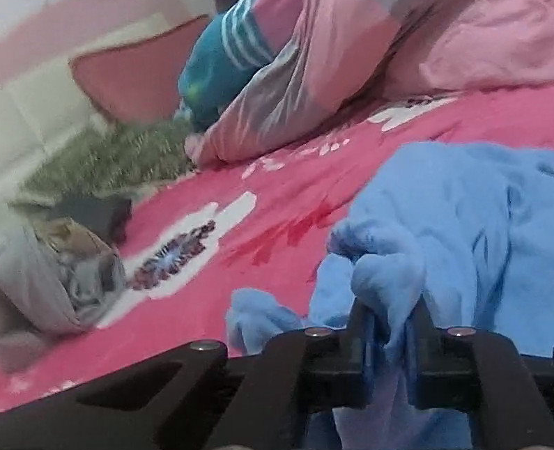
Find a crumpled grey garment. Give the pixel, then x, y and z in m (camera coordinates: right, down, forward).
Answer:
[42, 294], at (-0.286, 0.085, 0.581)

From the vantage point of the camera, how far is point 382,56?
687 millimetres

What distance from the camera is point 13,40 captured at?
49.45 inches

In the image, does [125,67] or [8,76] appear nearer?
[8,76]

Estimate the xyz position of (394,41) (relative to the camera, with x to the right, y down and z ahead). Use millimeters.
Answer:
(156, -253, 675)

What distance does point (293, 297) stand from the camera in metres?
0.408

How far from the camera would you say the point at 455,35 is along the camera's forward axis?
0.600 metres

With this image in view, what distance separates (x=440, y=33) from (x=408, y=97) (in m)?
0.114

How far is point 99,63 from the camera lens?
1347 mm

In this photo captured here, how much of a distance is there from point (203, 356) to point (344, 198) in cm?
44.7

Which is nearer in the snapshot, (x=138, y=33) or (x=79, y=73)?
(x=79, y=73)

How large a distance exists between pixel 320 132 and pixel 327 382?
0.735 metres

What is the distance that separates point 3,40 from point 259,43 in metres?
0.867

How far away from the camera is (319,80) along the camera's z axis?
28.27 inches

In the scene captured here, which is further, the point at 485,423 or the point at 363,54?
the point at 363,54

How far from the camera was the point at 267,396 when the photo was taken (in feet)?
0.246

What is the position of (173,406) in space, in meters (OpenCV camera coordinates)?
(-0.016, 0.027, 0.074)

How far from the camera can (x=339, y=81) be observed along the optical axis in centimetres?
71.3

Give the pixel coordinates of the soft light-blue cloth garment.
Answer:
(474, 238)
